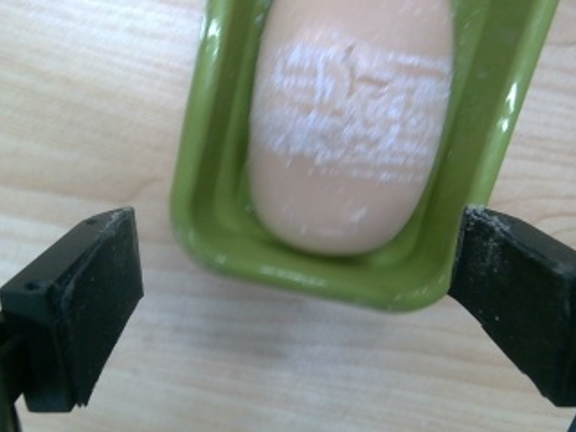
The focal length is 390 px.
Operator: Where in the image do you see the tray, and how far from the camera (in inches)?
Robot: <209, 189>, 4.7 in
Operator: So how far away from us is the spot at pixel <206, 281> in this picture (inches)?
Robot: In this image, the depth of the spot at pixel <206, 281> is roughly 6.1 in.
